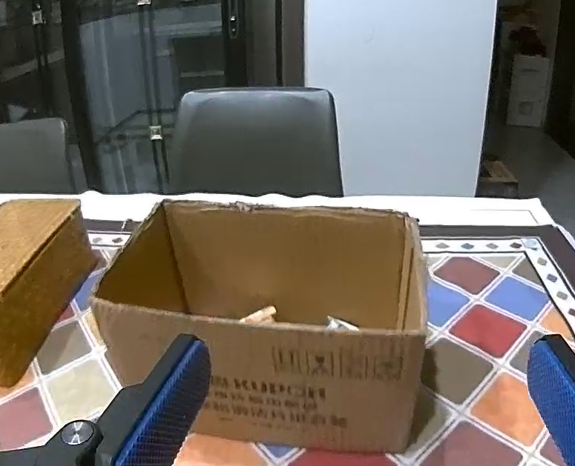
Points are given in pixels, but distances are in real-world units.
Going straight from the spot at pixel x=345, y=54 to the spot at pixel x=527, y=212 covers 0.87 metres.
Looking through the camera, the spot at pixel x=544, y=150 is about 2.85 metres away.
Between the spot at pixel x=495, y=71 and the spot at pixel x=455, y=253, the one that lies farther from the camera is the spot at pixel x=495, y=71.
